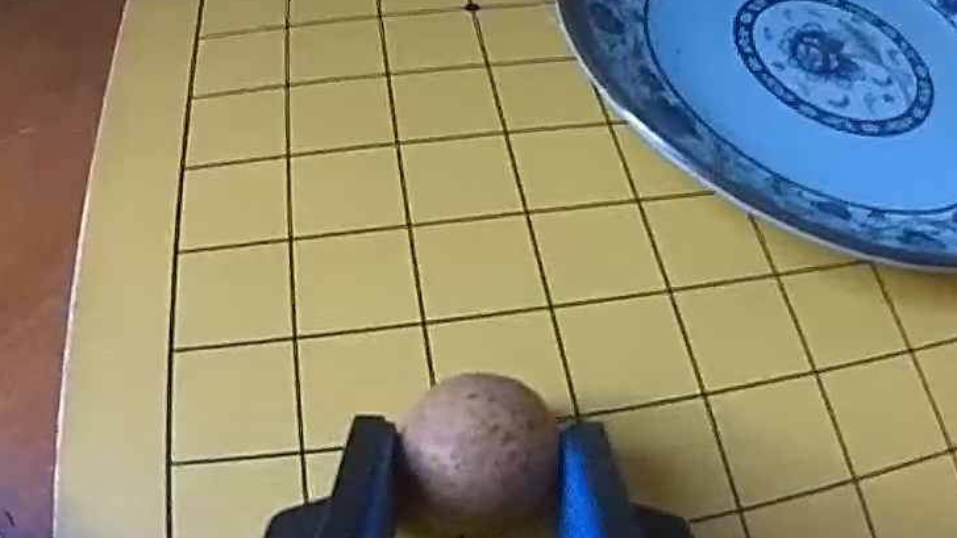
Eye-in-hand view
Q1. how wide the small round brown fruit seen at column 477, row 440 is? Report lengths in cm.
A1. ~2 cm

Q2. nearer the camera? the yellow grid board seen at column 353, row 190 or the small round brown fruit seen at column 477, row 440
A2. The small round brown fruit

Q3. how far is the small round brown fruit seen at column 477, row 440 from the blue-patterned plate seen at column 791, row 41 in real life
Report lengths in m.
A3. ~0.14 m

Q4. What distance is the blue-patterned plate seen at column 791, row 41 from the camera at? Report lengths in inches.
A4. ~8 in

